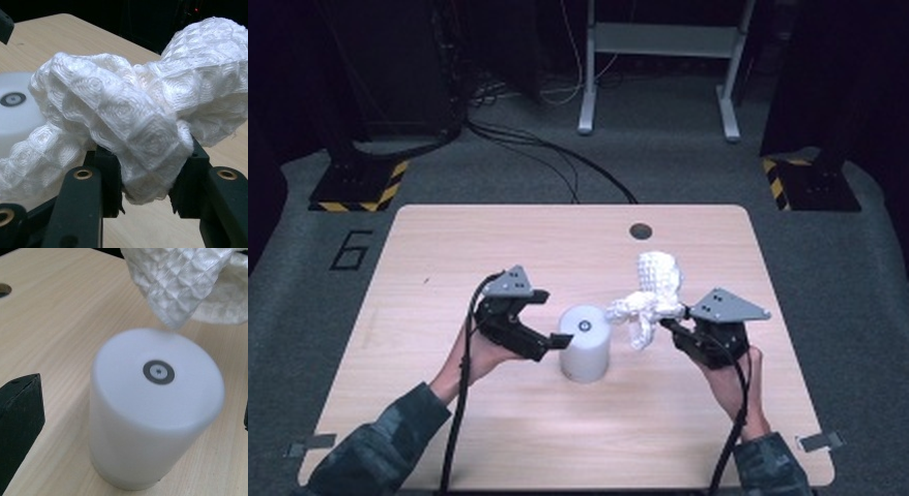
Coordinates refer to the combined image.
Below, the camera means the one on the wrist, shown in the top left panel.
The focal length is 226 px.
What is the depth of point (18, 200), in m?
0.100
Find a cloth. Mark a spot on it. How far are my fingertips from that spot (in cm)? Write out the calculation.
Where the fingertips would meet: pixel (139, 136), depth ≈ 11.2 cm
Cloth: pixel (151, 103), depth ≈ 7.1 cm
Ahead = object depth − fingertip depth = 7.1 − 11.2 = -4.1 cm
Right of the fingertips ≈ 0.1 cm
Down from the fingertips ≈ -1.3 cm
Straight-line distance = √(ahead² + right² + down²) = √((-4.1)² + 0.1² + (-1.3)²) = 4.3 cm
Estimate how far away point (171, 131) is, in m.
0.071
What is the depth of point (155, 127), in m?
0.069
